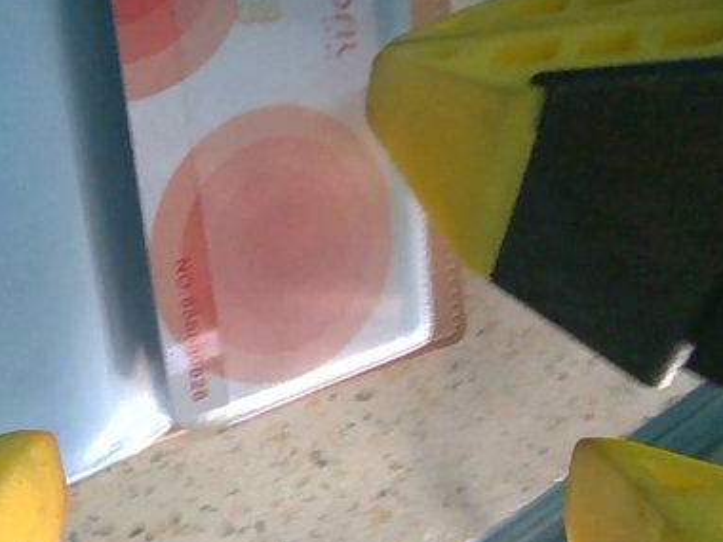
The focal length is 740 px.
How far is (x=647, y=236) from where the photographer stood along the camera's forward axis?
0.109 meters

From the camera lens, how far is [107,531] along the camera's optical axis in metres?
0.146

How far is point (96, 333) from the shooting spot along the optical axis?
0.402 feet

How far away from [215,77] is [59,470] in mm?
70

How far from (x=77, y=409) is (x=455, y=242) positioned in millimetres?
68

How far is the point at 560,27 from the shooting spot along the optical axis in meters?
0.117

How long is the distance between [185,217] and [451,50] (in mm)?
54

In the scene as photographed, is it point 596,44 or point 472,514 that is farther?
point 472,514

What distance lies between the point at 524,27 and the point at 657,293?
4.7cm

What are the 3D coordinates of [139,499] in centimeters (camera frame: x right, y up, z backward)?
(-4.4, -4.5, -14.9)

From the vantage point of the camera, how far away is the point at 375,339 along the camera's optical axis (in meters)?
0.162

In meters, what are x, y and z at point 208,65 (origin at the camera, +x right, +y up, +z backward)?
(-0.027, 0.036, -0.126)

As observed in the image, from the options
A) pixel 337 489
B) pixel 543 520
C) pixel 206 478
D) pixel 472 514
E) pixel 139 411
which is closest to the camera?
pixel 139 411

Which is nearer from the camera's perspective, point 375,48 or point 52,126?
point 52,126

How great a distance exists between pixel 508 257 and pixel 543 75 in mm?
29

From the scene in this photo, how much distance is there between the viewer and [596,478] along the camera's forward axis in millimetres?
90

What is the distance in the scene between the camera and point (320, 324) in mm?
152

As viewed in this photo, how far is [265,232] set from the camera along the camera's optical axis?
5.50 inches

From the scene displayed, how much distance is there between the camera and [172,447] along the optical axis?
151 mm

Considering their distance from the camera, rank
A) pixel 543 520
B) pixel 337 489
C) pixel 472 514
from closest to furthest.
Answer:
pixel 337 489
pixel 472 514
pixel 543 520

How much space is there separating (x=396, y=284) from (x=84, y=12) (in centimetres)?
8.5

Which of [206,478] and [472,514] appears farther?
[472,514]

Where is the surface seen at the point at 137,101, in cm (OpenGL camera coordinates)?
(-3.7, 2.8, -11.9)
